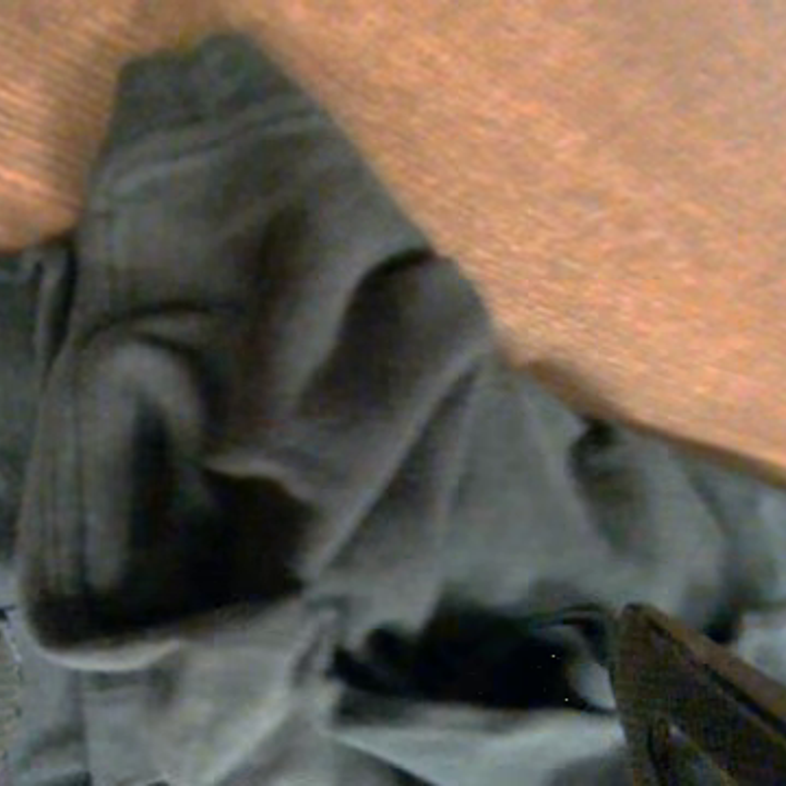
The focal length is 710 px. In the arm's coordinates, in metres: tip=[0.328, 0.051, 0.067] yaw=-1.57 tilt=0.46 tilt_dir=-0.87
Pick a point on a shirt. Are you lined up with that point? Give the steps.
Shirt: pixel (254, 439)
Going straight down, the gripper lands at: (213, 503)
Error right in the picture ~ 0.008 m
Error up in the picture ~ 0.015 m
Picture right, in the arm's axes = (cos(yaw), sin(yaw)) = (cos(-1.57), sin(-1.57)) = (0.001, -1.000)
Picture up, in the arm's axes = (-sin(yaw), cos(yaw)) = (1.000, 0.001)
Move = error right * picture right + error up * picture up = 0.008 * (0.001, -1.000) + 0.015 * (1.000, 0.001) = (0.015, -0.008) m
Goal = tip + move = (0.328, 0.051) + (0.015, -0.008) = (0.343, 0.043) m
Length of the move = sqrt(0.015**2 + (-0.008)**2) = 0.017 m
Lined up (within 0.02 m)? 0.017 < 0.02, so yes
